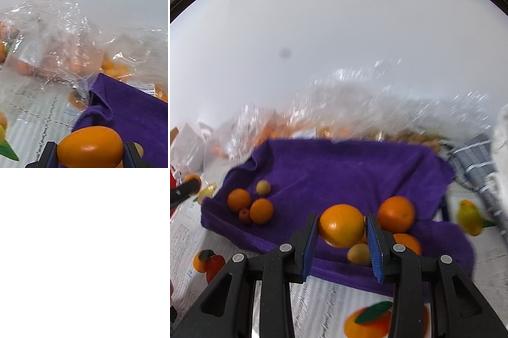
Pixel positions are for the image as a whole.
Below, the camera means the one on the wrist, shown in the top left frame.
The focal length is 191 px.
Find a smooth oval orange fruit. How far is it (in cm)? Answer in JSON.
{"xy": [90, 154], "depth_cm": 10.4}
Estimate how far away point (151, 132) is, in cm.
28.9
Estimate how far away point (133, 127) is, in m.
0.280
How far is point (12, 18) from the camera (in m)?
0.255
